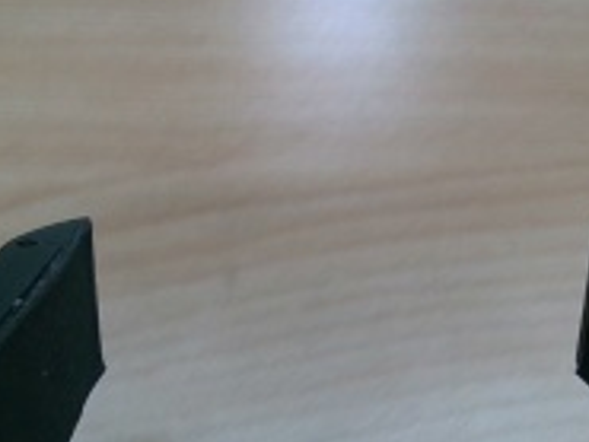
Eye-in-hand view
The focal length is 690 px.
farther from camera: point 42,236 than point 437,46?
nope
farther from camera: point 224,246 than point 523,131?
nope
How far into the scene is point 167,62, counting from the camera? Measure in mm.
186 millimeters
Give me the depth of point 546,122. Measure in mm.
186 millimeters
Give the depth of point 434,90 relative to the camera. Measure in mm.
190 millimeters
